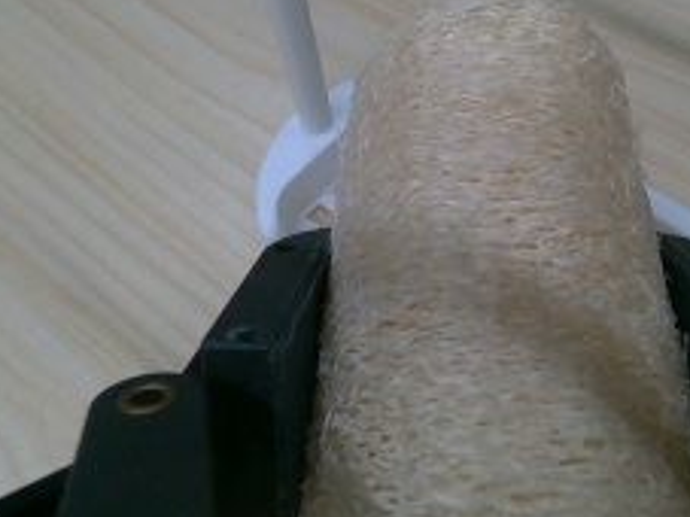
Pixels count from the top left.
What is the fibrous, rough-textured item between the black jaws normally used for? Scrubbing and washing
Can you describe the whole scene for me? A pale tan, fibrous loofah with a rounded end sits between the black jaws of a gripper. Behind it is a white plastic base with an upright white rod, resting on a light wood-grain surface.
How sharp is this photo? The photo is rather soft and grainy, with little crisp detail.
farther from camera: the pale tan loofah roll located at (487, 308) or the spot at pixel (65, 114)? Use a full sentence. Ranking the pale tan loofah roll located at (487, 308) and the spot at pixel (65, 114) by depth, the farther comes out as the spot at pixel (65, 114).
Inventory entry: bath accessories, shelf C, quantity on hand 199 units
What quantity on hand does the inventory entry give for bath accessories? The entry gives 199 units on hand.
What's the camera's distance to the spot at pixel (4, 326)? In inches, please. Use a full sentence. Along the camera's viewing axis, the spot at pixel (4, 326) is 6.4 in out.
